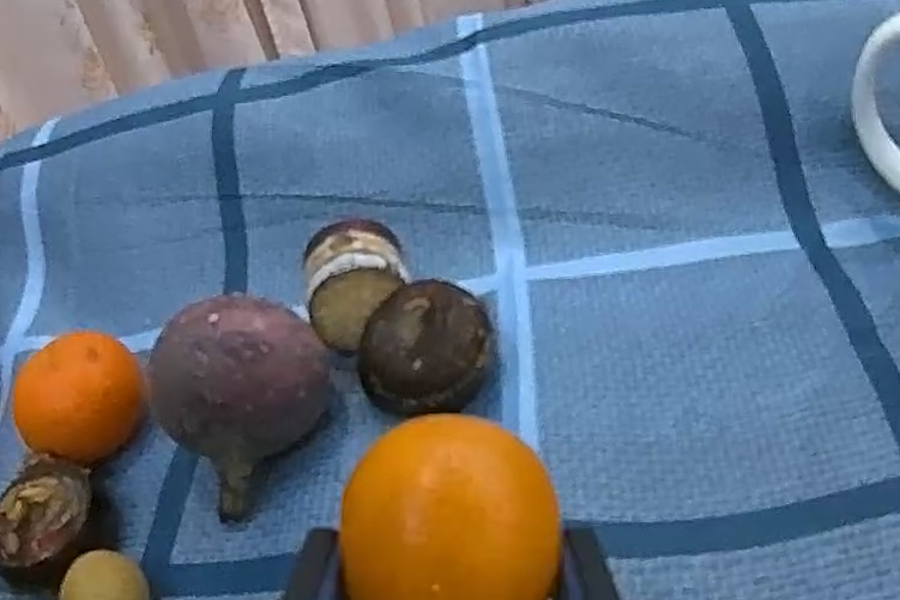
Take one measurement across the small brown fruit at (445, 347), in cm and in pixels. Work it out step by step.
Real size ~ 3.7 cm
Edge pixels: (361, 347), (493, 347)
Apparent size = 493 - 361 = 132 px
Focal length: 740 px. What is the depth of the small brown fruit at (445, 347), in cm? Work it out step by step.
Depth = focal length * real size / apparent size = 740 * 3.7 / 132 = 20.7 cm
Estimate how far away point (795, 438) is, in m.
0.17
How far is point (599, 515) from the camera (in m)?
0.17
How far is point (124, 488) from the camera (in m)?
0.22
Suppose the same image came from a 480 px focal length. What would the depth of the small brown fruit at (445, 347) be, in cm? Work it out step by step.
Depth = focal length * real size / apparent size = 480 * 3.7 / 132 = 13.5 cm
